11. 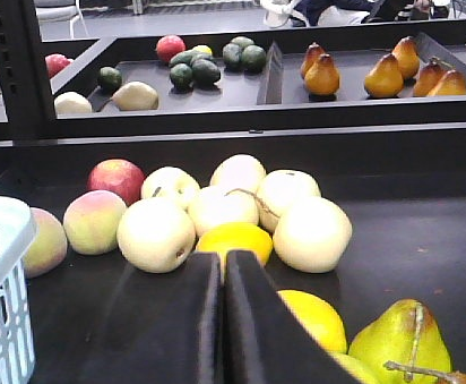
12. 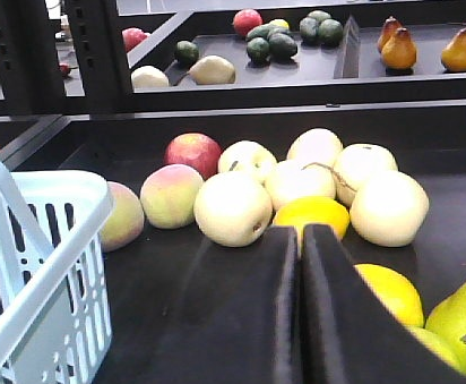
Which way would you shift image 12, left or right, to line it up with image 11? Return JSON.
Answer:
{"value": "left"}
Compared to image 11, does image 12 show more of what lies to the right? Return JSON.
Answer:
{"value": "no"}
